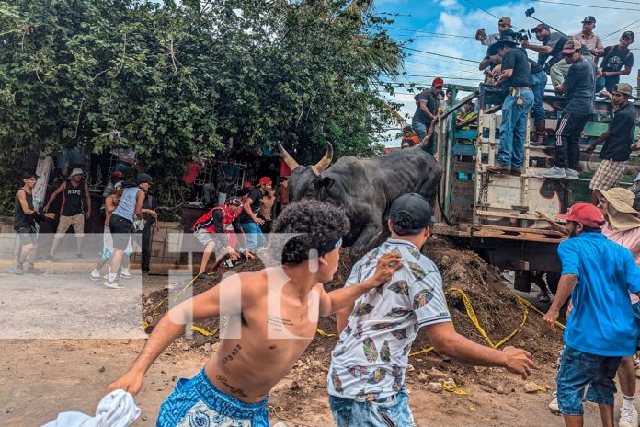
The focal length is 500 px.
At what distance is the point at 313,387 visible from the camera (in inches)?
180

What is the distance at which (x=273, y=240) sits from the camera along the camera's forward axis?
2.74 metres

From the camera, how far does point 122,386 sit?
6.07 feet

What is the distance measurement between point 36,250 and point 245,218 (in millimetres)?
4149

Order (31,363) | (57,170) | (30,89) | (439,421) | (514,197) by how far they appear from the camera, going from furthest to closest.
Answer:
(57,170) > (30,89) > (514,197) > (31,363) > (439,421)

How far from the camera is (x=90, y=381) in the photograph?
4562mm

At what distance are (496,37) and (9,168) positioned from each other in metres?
10.0

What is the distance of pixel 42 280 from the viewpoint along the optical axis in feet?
28.3

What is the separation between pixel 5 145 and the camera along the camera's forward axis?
385 inches

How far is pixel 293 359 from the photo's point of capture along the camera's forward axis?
227cm

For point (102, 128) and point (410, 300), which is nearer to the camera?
point (410, 300)

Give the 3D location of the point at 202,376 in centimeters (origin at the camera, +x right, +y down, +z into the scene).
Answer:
(-51, 70, 216)

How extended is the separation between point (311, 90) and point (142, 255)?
4.81m

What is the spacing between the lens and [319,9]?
1116cm

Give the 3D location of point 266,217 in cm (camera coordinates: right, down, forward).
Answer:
(-108, 8, 1006)

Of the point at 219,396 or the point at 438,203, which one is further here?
the point at 438,203

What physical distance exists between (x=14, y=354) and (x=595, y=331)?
5.34 metres

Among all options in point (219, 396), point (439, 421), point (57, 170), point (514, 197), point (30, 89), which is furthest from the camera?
point (57, 170)

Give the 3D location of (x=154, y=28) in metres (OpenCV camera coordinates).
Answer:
(-3.21, -3.59, 9.68)

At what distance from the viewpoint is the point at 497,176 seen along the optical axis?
6.99 meters

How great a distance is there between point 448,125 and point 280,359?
654cm

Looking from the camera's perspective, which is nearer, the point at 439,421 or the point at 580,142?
the point at 439,421

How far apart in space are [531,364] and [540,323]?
4.78 m
